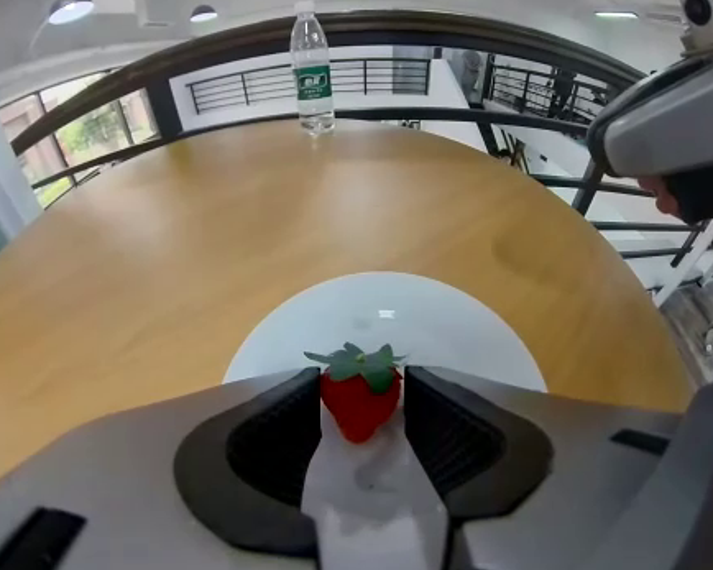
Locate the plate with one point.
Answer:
(444,321)

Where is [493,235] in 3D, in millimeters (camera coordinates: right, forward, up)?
(115, 188, 39)

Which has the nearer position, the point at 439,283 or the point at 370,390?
the point at 370,390

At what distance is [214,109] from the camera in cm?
449.9

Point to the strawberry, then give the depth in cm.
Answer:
(362, 403), 9.6 cm

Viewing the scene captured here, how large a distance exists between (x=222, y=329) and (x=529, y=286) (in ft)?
0.66

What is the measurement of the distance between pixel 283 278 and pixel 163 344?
0.09 metres

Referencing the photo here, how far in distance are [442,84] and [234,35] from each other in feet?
16.95

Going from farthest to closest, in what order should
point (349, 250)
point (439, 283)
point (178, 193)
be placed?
point (178, 193)
point (349, 250)
point (439, 283)

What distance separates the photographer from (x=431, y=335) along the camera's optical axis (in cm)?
12.5

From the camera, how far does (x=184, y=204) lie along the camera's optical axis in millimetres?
251

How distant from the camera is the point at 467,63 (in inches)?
157.58

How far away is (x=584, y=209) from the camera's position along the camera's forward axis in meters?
0.63

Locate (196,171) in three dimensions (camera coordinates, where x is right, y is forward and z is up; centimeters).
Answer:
(-25.0, 31.8, 16.8)

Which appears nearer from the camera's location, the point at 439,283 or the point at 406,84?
the point at 439,283

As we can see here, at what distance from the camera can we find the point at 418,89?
451.5 centimetres

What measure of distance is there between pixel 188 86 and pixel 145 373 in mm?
7040

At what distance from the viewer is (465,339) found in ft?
0.40

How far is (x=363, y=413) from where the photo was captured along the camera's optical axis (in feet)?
0.32
